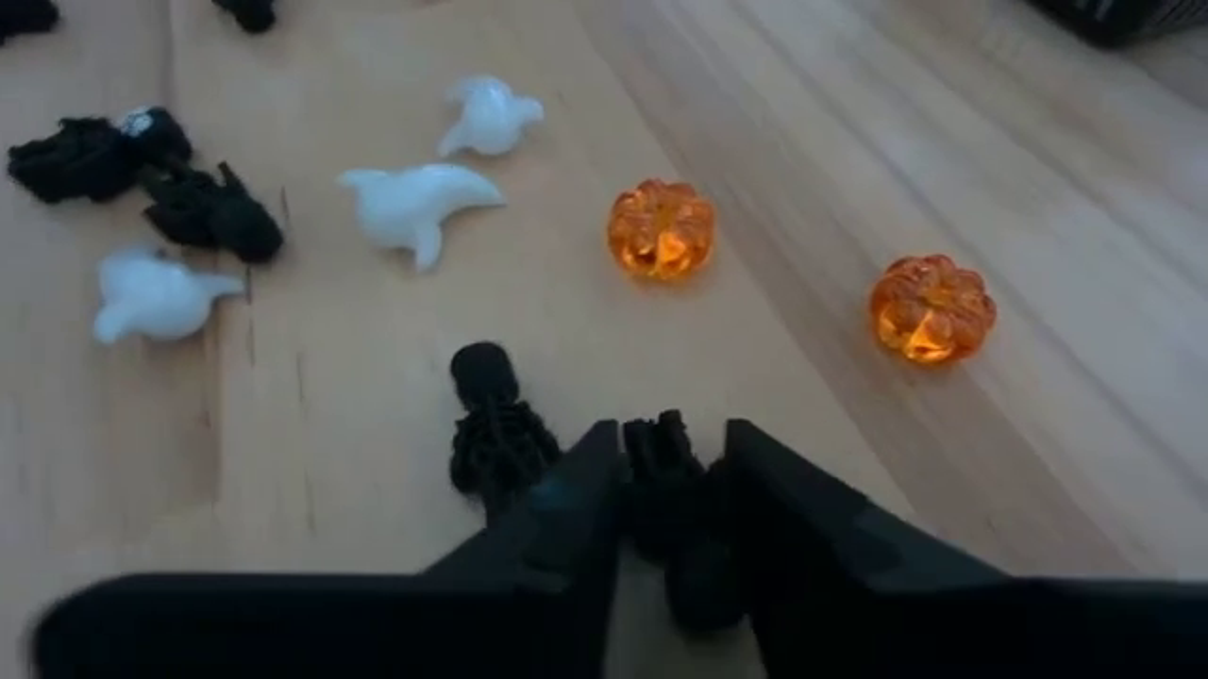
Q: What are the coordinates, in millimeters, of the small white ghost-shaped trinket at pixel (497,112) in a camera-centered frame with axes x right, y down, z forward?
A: (-27, -55, 146)
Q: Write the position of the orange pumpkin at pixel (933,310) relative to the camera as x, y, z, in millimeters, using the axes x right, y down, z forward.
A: (62, -6, 119)
